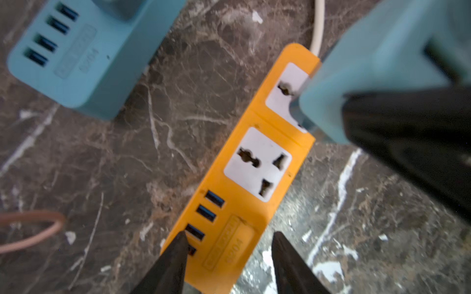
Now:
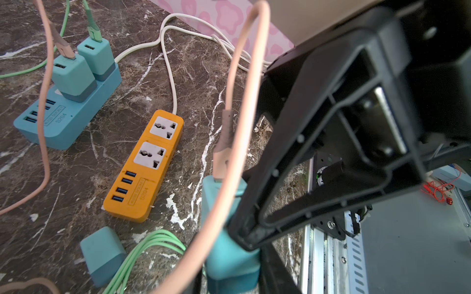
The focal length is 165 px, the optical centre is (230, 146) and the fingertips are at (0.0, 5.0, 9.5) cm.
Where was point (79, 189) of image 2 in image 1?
[129, 203]
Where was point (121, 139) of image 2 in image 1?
[199, 112]
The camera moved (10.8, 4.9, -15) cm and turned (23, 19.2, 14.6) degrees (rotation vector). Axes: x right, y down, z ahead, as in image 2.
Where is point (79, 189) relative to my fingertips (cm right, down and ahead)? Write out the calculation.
In image 1: (129, 203)
Lens distortion: small
Without the rotation = (129, 203) rotated by (-23, -19.2, -14.6) degrees = (4, 408)
Disparity in y = 408 - 189 = 219 px
Pixels from centre = 408 - 146 = 262 px
Depth = (focal length × move down - pixels from centre × move ahead) / disparity = (165 × 4.9 - 262 × (-15)) / 219 = (808.5 - (-3930)) / 219 = 4738.5 / 219 = 21.6 cm
Right of the camera ≈ -19.8 cm
Down from the camera ≈ 5.3 cm
From the fingertips = (right, down, depth) - fingertips = (-19.8, 5.3, 21.6) - (0.0, 5.0, 9.5) = (-19.8, 0.3, 12.1) cm
If I closed now, would that point be between the fingertips? no
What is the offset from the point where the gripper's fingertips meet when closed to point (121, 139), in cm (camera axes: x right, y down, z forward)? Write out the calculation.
In image 1: (199, 112)
Lens distortion: small
Without the rotation = (199, 112) rotated by (-23, -19.2, -14.6) degrees = (135, 197)
Disparity in y = 197 - 139 = 58 px
Pixels from centre = 197 - 146 = 51 px
Depth = (focal length × move down - pixels from centre × move ahead) / disparity = (165 × 4.9 - 51 × (-15)) / 58 = (808.5 - (-765)) / 58 = 1573.5 / 58 = 27.1 cm
Right of the camera = (x - centre x) × depth / focal length = (121 - 230) × 27.1 / 165 = -17.9 cm
Down from the camera = (y - centre y) × depth / focal length = (139 - 146) × 27.1 / 165 = -1.1 cm
From the fingertips = (right, down, depth) - fingertips = (-17.9, -1.1, 27.1) - (0.0, 5.0, 9.5) = (-17.9, -6.1, 17.6) cm
If I closed now, would that point be between the fingertips? no
